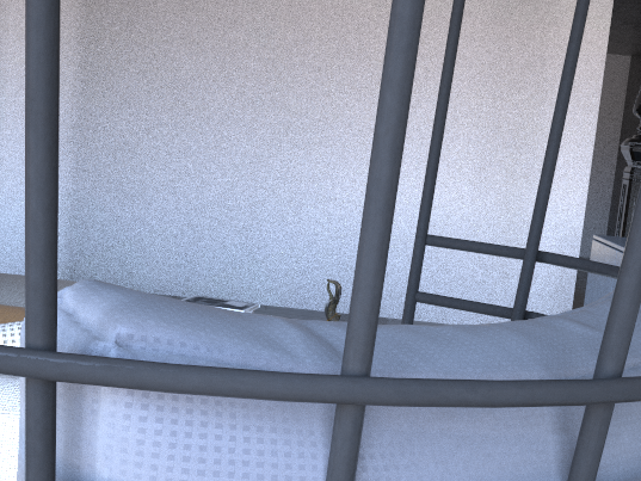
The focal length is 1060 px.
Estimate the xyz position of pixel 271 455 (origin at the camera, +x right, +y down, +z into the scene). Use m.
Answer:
(-0.02, 0.09, 0.42)

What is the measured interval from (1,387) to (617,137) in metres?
11.6

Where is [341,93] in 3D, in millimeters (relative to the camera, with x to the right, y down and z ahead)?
(140, -950, 6934)

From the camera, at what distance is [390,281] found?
7.04 metres

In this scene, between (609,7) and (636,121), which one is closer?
(609,7)

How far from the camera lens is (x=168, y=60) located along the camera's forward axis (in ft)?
22.9

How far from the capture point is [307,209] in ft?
23.0

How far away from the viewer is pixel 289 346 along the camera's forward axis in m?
0.46

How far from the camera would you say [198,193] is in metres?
7.04

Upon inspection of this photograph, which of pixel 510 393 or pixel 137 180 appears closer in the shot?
pixel 510 393

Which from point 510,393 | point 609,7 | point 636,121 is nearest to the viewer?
point 510,393

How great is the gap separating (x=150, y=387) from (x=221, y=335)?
5 centimetres

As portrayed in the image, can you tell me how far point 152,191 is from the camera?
7053 mm

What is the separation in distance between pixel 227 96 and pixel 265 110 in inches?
10.5

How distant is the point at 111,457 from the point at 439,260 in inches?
262

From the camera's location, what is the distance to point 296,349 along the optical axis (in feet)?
1.50

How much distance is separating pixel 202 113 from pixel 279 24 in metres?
0.77

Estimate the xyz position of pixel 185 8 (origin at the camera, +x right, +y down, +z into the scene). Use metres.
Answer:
(-0.87, -1.49, 6.93)

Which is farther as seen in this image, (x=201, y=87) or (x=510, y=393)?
(x=201, y=87)

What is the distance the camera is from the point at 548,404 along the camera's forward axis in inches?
16.8

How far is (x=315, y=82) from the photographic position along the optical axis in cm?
694

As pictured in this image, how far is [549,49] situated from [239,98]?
6.64 ft

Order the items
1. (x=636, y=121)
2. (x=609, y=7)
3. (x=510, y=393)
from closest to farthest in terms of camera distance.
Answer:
(x=510, y=393), (x=609, y=7), (x=636, y=121)
